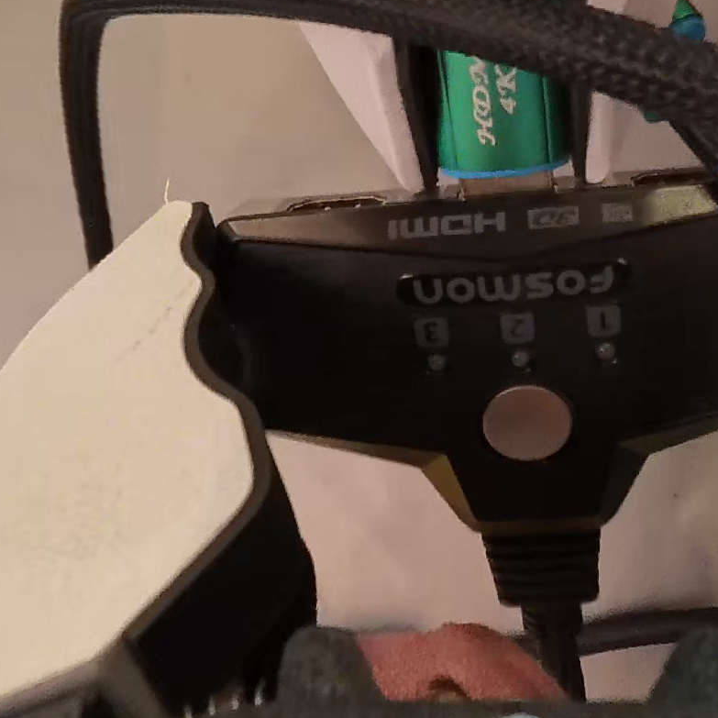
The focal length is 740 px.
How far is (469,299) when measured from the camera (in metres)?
0.110

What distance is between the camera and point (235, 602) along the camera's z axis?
0.251 ft

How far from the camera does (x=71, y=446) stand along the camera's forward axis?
8.7cm

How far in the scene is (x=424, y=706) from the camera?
56 millimetres

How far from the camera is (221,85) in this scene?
10.46 inches

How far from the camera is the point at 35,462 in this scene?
0.086m

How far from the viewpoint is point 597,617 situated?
21.1 centimetres
